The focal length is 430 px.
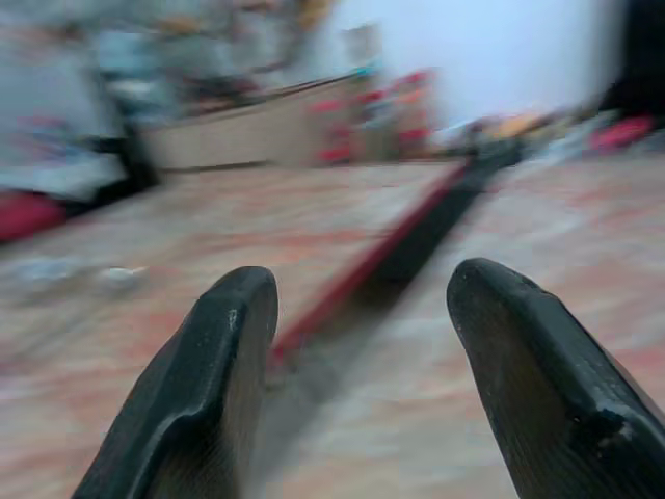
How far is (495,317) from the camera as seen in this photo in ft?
0.268

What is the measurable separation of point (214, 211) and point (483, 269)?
0.799 m

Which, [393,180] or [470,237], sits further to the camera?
[393,180]

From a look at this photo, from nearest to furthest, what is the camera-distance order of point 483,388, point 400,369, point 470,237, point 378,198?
point 483,388, point 400,369, point 470,237, point 378,198

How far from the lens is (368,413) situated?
27.9 cm

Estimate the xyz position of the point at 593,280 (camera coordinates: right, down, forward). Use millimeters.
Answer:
(231, 26, 377)

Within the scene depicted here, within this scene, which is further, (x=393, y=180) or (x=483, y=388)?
(x=393, y=180)

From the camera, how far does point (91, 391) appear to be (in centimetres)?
35.1

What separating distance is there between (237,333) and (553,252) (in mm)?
441

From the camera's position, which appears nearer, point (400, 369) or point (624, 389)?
point (624, 389)

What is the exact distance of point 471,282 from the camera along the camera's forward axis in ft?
0.311

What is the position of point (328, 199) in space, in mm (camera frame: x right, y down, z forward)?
(-14, -99, 810)

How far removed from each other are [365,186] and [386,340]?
53.2 cm

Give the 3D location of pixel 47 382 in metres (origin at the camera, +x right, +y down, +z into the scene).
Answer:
(-0.256, 0.116, 0.372)

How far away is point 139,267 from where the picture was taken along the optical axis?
1.957 ft

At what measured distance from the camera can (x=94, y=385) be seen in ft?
1.173

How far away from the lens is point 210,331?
0.218 feet

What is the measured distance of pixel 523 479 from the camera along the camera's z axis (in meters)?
0.073

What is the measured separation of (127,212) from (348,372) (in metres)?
0.773

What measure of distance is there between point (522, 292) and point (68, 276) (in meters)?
0.681

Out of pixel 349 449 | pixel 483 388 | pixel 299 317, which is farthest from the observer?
pixel 299 317

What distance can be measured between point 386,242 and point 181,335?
47.8 cm

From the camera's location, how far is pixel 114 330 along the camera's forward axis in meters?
0.435
